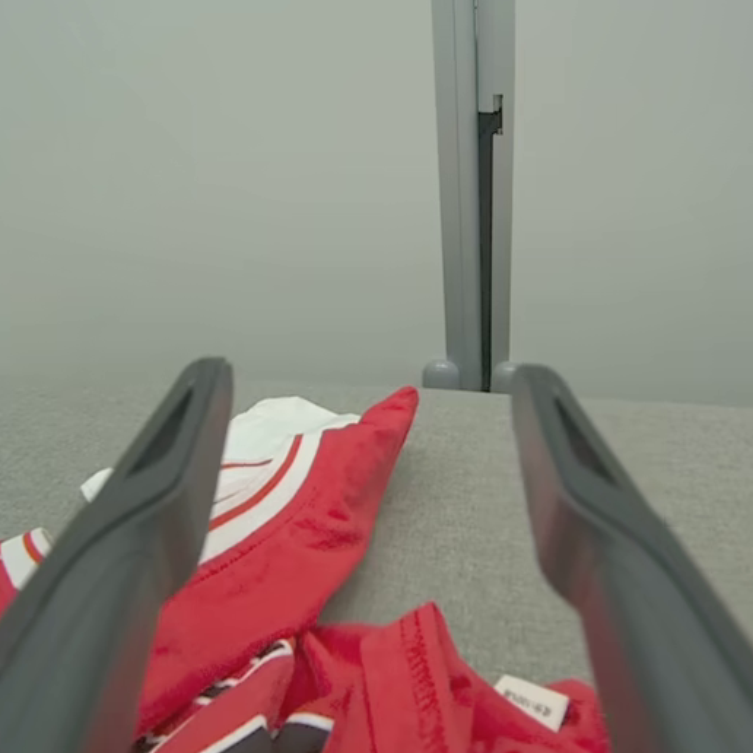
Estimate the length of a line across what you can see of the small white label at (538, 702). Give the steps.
Real span ~ 2.3 cm
Opposite edges: (496, 681), (565, 716)
Span in pixels = sqrt((565 - 496)**2 + (716 - 681)**2) = 77 px
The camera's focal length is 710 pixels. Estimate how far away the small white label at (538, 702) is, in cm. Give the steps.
Depth = focal length * real span / span in pixels = 710 * 2.3 / 77 = 21.2 cm
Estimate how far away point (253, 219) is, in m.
0.707
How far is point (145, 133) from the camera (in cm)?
69.8
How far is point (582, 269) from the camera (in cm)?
64.6
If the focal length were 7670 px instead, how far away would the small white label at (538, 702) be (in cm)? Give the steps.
Depth = focal length * real span / span in pixels = 7670 * 2.3 / 77 = 229.1 cm
